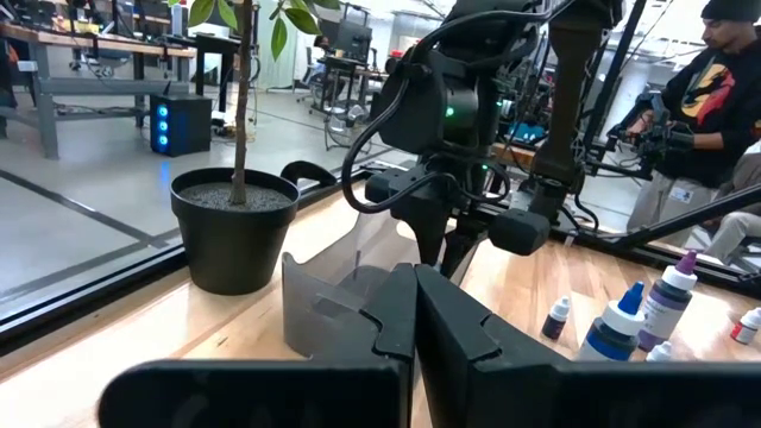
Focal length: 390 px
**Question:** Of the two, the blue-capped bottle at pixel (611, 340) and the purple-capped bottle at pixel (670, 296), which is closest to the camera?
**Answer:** the blue-capped bottle

